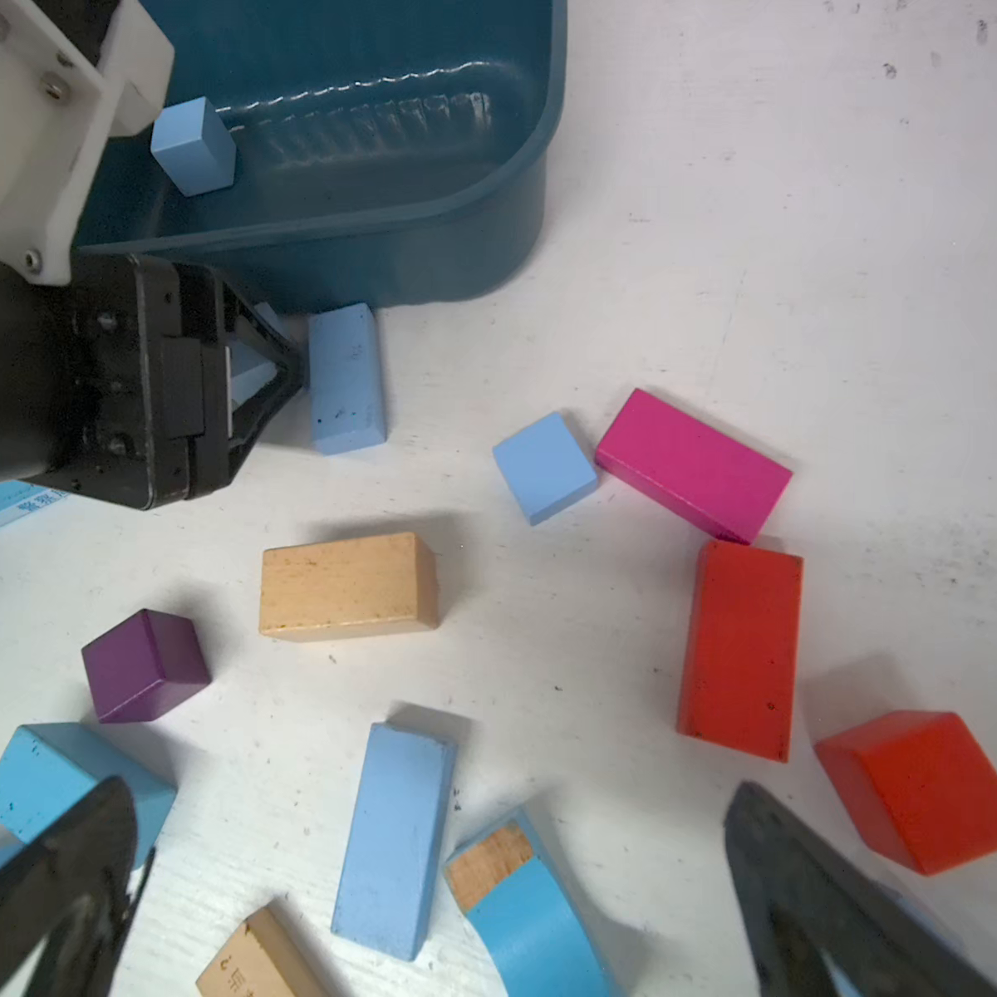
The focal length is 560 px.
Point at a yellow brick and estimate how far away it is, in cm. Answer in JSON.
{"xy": [349, 586], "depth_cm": 19.9}
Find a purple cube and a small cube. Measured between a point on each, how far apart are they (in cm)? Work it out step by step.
Purple cube: at (144, 659), depth ≈ 20.7 cm
Small cube: at (193, 147), depth ≈ 28.9 cm
Difference across the image ≈ 22.5 cm
Depth difference = 28.9 - 20.7 = 8.2 cm
Distance = sqrt(difference across the image^2 + depth difference^2) = sqrt(22.5^2 + 8.2^2) = 23.9 cm
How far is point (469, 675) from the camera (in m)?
0.209
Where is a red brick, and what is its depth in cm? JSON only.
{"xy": [737, 697], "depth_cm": 17.5}
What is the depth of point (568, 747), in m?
0.195
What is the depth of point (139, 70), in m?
0.163
